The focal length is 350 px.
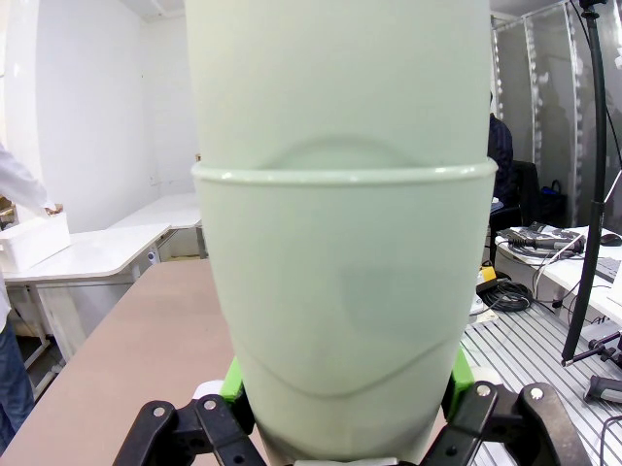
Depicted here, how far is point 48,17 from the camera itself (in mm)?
1310

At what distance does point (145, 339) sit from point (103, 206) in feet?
6.57

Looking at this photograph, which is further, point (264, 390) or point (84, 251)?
point (84, 251)

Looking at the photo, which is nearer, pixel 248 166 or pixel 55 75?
pixel 248 166

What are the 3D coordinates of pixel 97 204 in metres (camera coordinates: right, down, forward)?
(-1.473, -0.244, 2.111)

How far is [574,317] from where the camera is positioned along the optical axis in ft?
1.48

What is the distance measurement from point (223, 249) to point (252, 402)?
0.05 metres

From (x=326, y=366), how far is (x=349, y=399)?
1.3 cm

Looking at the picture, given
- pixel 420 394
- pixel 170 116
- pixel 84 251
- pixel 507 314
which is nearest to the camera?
pixel 420 394

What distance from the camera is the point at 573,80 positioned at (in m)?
2.23

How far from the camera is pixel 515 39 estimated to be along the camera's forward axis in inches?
114.89

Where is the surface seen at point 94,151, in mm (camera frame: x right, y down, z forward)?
(-1498, -606, 2062)

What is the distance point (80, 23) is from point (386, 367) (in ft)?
8.72

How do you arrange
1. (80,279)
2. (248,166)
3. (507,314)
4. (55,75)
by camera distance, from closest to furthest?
(248,166), (507,314), (80,279), (55,75)

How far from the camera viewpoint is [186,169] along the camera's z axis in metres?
3.27

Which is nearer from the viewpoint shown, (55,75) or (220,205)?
(220,205)

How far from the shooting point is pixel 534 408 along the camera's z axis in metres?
0.08

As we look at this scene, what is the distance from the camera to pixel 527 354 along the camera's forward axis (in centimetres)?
65.5

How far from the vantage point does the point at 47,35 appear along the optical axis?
134.7 centimetres

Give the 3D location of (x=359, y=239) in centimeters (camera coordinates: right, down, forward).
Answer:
(0.8, 0.0, 6.3)

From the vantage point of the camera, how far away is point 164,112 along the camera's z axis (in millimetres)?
3055

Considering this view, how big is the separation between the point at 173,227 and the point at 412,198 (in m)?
1.72

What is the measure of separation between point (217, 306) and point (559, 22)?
3.57 m
